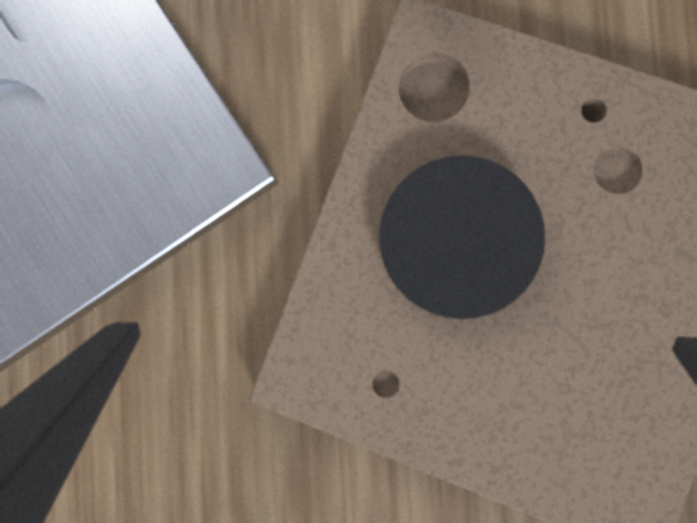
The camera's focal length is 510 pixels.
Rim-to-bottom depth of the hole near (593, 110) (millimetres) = 9
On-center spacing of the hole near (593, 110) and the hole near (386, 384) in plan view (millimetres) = 99
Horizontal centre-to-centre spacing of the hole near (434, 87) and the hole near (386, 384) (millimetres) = 88
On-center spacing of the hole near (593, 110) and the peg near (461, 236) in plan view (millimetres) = 54
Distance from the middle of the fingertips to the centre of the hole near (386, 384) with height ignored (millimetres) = 19
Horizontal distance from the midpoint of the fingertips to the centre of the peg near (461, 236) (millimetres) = 29
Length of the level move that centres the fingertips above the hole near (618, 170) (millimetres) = 76
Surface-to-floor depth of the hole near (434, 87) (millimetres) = 7
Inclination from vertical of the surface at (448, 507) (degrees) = 90
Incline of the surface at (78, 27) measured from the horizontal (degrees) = 0
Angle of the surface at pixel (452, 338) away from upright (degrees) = 90
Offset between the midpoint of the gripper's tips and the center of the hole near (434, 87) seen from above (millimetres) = 69
